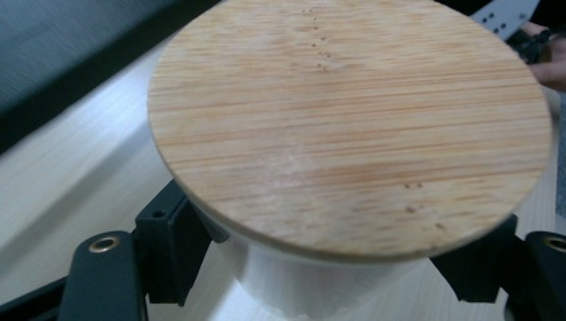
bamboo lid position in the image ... (x=347, y=121)
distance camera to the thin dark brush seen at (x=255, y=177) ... no thin dark brush in this image
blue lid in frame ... false
